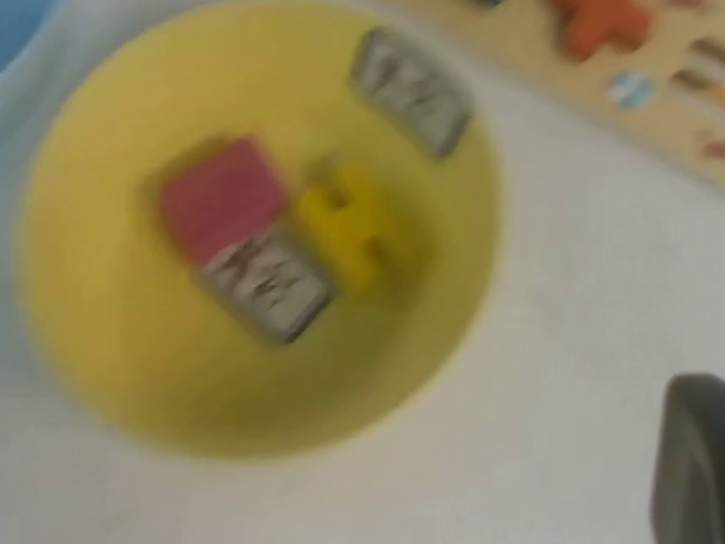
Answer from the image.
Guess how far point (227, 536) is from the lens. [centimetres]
I'd estimate 27.0 cm.
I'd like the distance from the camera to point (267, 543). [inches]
Depth: 10.6 in.
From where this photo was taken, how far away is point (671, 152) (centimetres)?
The depth is 32.2 cm.
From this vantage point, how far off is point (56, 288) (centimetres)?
Depth: 26.7 cm.
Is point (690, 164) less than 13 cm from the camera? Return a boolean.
false
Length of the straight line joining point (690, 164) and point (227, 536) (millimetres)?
They're about 180 mm apart.
